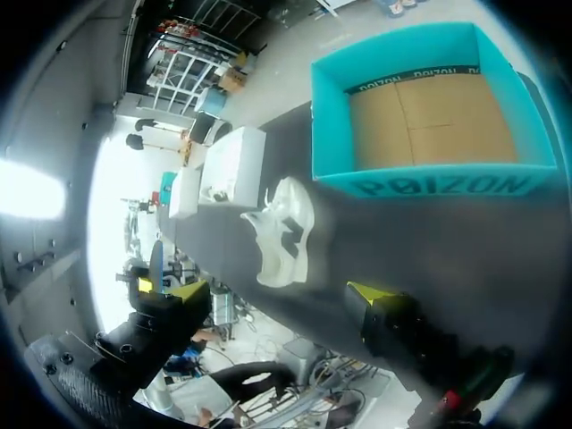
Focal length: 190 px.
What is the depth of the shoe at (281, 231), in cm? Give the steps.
True size ~ 22.2 cm
Opposite edges: (273, 196), (294, 280)
Size in the image = sqrt((294 - 273)**2 + (280 - 196)**2) = 87 px
Depth = focal length * true size / size in the image = 190 * 22.2 / 87 = 48.5 cm
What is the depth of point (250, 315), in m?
1.91
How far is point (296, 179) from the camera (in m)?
0.54
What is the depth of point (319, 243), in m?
0.46
